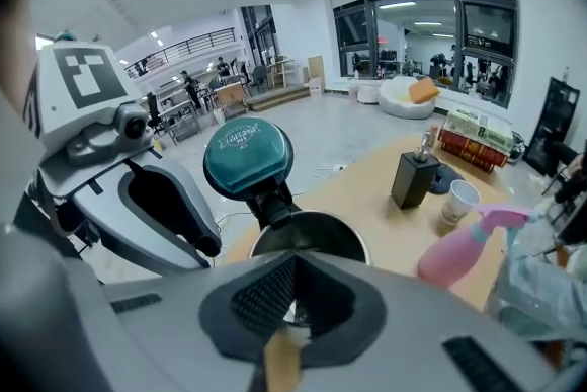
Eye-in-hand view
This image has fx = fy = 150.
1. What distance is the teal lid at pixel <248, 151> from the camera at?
approx. 13.5 cm
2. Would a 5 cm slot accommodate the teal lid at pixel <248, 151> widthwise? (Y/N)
N
